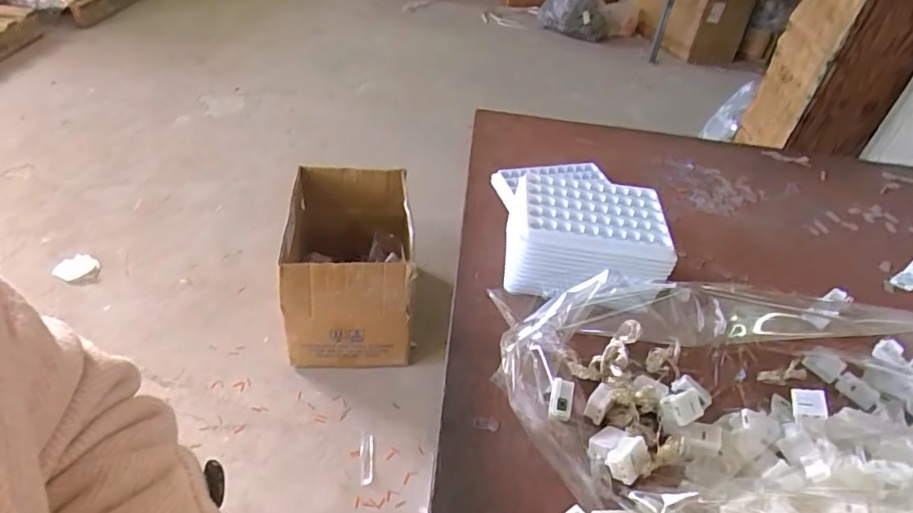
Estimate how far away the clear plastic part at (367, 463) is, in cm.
110.9
